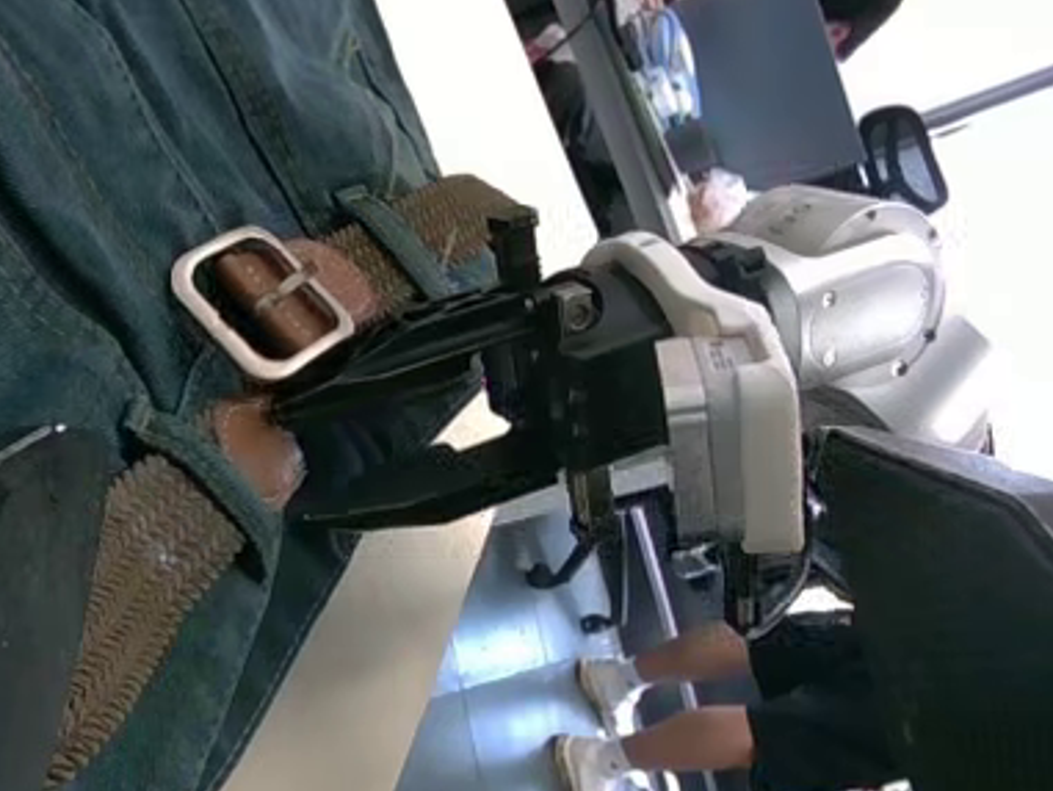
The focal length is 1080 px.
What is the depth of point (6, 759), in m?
0.076
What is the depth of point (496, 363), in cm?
26.6
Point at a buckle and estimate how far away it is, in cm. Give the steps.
Position in the image: (247, 289)
Edges: (207, 245), (313, 361)
Apparent size = √((313 - 207)² + (361 - 245)²) = 157 px
Actual size ≈ 4.1 cm
Depth = focal length · actual size / apparent size = 1080 · 4.1 / 157 = 28.2 cm
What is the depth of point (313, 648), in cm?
30.0
